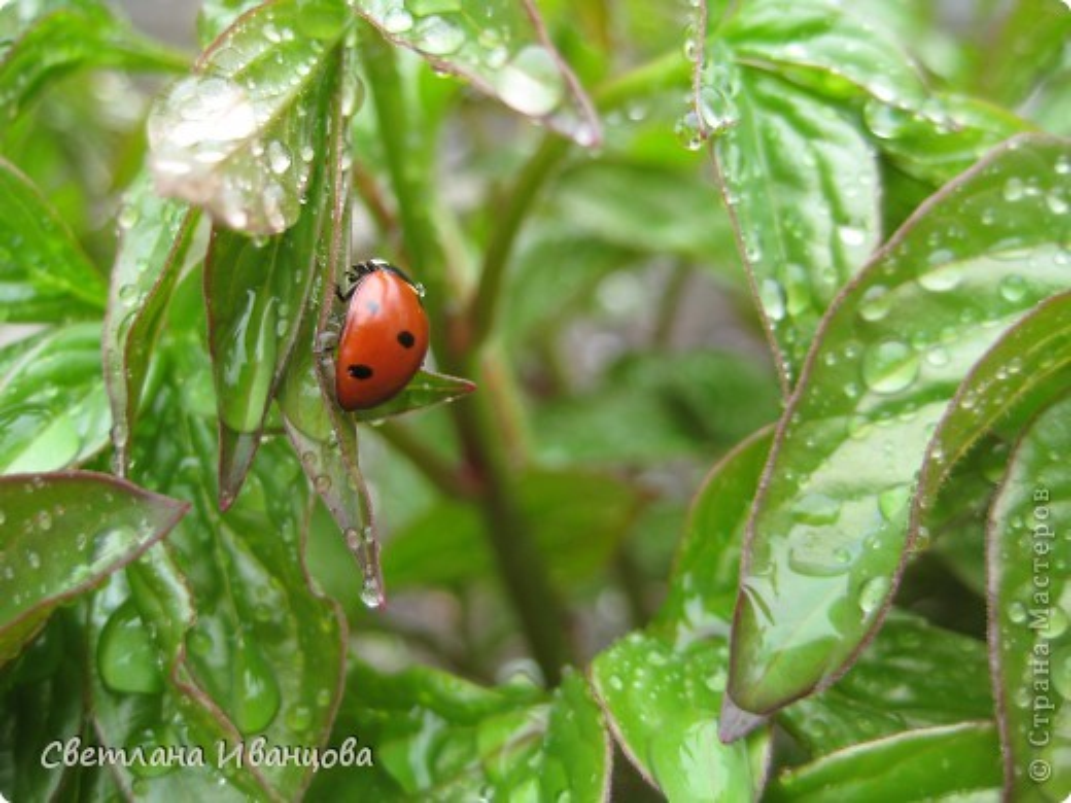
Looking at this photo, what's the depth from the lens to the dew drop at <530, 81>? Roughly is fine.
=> Approximately 8 cm.
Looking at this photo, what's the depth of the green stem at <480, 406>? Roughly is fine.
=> Approximately 12 cm.
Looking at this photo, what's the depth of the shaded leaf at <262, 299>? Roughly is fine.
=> Approximately 8 cm.
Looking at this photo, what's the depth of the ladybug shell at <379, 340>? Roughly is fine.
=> Approximately 9 cm.
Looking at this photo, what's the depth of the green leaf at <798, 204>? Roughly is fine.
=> Approximately 9 cm.
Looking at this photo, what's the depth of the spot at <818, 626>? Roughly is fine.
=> Approximately 8 cm.
